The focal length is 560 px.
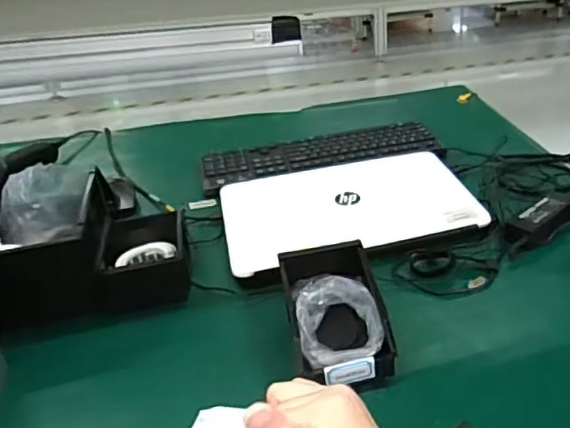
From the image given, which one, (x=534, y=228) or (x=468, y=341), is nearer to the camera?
(x=468, y=341)

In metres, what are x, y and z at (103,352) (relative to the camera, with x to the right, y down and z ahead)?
(-0.208, 0.162, 0.724)

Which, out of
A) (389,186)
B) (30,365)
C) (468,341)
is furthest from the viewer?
(389,186)

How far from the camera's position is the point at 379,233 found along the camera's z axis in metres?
0.792

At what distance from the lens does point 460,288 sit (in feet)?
2.331

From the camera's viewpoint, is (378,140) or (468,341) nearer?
(468,341)

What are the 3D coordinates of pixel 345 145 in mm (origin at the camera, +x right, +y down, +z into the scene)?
(114, -127, 1029)

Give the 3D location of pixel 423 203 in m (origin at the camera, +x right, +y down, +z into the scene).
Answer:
(0.213, -0.017, 0.840)

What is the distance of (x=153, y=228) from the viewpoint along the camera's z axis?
33.15 inches

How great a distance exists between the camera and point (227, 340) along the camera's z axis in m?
0.711

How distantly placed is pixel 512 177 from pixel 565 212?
15.5 centimetres

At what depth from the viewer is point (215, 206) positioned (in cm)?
94.5

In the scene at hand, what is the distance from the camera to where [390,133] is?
3.437 feet

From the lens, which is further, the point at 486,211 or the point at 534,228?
the point at 486,211

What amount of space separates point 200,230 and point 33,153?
1.262ft

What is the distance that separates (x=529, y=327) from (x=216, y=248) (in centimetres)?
44.3

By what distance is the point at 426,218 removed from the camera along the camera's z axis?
808mm

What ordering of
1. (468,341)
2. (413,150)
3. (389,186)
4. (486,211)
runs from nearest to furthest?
(468,341)
(486,211)
(389,186)
(413,150)

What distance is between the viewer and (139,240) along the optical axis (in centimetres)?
81.7

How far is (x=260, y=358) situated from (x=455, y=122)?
709 mm

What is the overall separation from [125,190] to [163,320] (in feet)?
1.030

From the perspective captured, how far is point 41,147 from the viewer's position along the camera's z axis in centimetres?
109.2

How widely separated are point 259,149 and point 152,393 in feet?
1.692
